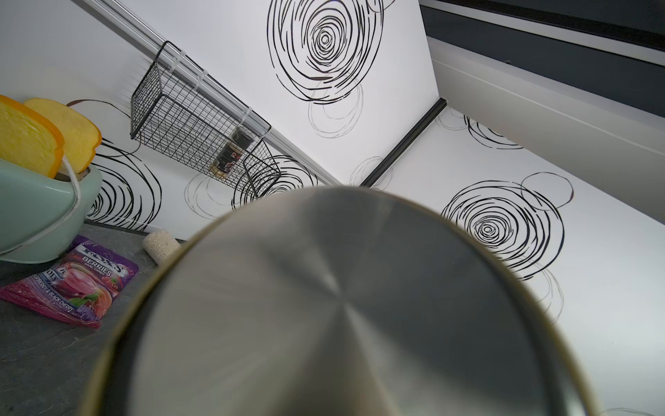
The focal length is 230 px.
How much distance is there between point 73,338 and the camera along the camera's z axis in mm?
387

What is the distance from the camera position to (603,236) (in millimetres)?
622

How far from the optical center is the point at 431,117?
0.977m

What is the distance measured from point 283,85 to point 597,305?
965mm

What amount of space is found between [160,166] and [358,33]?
0.612 metres

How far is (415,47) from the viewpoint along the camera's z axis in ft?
2.441

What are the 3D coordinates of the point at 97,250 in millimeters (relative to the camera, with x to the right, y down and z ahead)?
(-491, 78, 490)

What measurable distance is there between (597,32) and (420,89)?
141.7 centimetres

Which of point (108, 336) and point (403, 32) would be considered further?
point (403, 32)

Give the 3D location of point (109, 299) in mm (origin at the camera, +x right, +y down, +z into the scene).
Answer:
(-426, 160, 447)

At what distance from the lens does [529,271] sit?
26.81 inches

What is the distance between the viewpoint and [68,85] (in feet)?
1.364

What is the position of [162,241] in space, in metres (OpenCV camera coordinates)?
(-0.422, 0.074, 0.586)

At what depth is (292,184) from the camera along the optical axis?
2.769 feet

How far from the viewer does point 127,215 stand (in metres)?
0.614

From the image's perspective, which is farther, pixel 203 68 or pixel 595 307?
pixel 595 307

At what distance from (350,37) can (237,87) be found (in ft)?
1.069

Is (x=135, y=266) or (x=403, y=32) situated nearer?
(x=135, y=266)

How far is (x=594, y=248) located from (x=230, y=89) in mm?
1015

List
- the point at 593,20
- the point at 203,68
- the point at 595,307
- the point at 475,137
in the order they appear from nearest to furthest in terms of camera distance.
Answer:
the point at 203,68
the point at 595,307
the point at 475,137
the point at 593,20

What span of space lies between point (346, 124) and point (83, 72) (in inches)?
24.72

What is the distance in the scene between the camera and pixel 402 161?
1012mm

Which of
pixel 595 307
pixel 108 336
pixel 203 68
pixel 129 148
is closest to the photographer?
pixel 108 336
